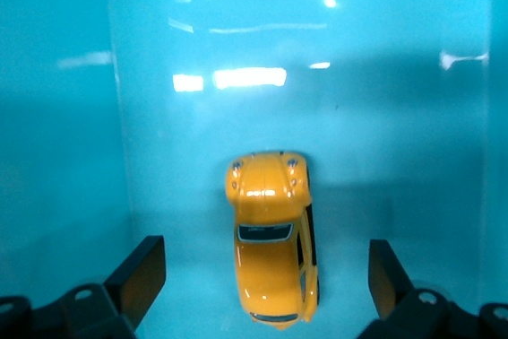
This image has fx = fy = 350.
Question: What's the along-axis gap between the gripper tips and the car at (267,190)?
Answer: About 3.0 cm, forward only.

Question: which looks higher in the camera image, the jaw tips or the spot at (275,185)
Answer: In the camera image, the spot at (275,185) appears higher than the jaw tips.

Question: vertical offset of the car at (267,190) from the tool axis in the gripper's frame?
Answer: You'd move 2.5 cm up.

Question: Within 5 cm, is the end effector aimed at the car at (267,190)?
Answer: yes

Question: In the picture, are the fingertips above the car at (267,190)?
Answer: No.

